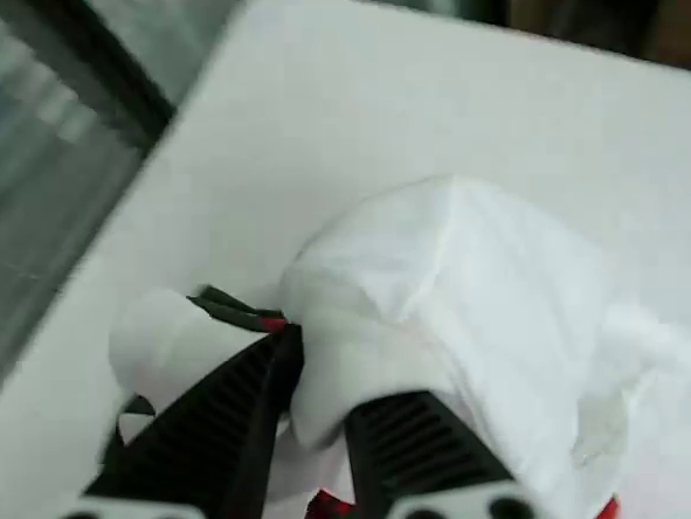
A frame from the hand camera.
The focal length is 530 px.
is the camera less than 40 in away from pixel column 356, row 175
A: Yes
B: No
A
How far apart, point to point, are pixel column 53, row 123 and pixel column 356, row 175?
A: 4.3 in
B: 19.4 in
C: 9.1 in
C
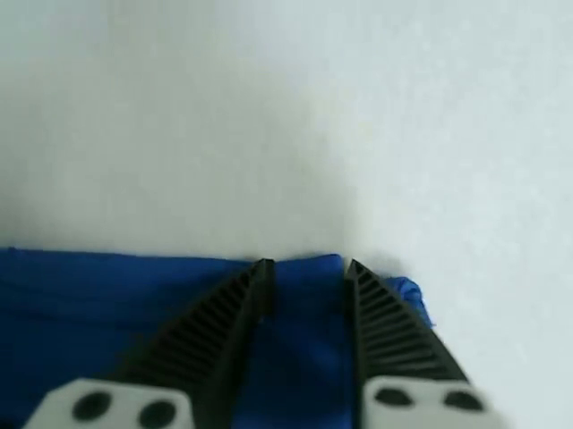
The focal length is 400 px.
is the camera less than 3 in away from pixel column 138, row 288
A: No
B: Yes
A
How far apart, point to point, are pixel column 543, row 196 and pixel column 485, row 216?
0.7 in
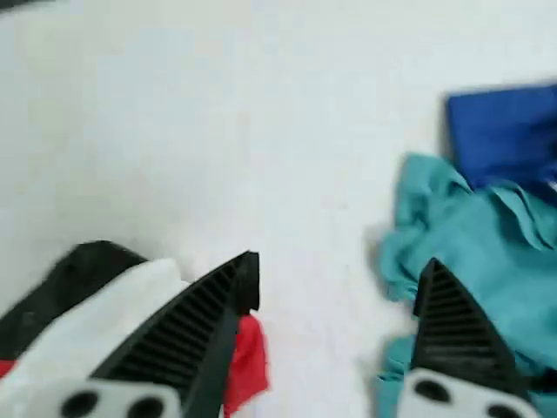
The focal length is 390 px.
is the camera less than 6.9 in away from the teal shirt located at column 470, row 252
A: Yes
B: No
B
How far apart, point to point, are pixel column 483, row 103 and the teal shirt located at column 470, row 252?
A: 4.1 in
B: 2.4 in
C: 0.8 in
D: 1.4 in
A
